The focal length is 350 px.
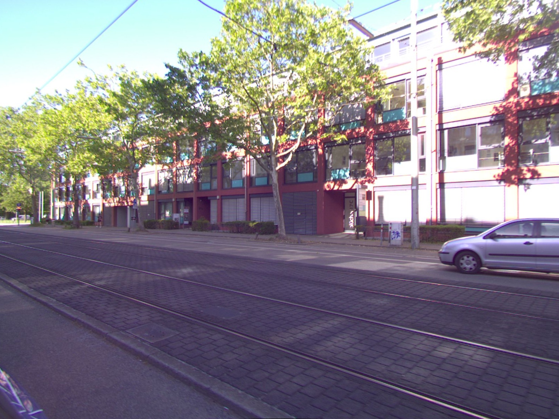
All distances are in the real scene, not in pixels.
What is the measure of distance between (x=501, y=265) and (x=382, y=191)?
13.1 meters

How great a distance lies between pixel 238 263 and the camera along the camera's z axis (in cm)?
1004

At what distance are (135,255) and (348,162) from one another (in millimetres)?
18084

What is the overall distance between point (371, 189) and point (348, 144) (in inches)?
139

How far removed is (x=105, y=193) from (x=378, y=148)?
40870 mm

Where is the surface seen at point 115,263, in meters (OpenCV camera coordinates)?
(-4.76, 1.53, 10.20)

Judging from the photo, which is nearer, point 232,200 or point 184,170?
point 232,200

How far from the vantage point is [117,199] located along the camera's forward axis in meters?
46.0

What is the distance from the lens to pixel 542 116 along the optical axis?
16.0m

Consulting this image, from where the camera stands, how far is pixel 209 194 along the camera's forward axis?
1280 inches

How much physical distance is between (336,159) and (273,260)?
1567 cm

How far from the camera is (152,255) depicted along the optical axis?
1252 centimetres

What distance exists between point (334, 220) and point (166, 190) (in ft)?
68.5

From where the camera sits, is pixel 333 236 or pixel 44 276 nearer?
pixel 44 276

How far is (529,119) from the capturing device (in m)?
16.4

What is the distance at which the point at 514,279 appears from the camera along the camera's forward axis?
8.14 meters

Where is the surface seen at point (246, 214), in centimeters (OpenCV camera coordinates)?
(-271, 39, 2903)

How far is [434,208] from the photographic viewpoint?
1899cm

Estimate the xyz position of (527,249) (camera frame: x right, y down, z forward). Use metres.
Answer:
(5.82, 0.91, 8.10)

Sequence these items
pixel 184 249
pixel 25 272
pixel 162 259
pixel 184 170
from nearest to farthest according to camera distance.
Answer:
pixel 25 272
pixel 162 259
pixel 184 249
pixel 184 170

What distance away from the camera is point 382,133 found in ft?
69.4

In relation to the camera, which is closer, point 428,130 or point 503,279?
point 503,279

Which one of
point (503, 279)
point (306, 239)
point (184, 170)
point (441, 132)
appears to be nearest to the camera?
point (503, 279)
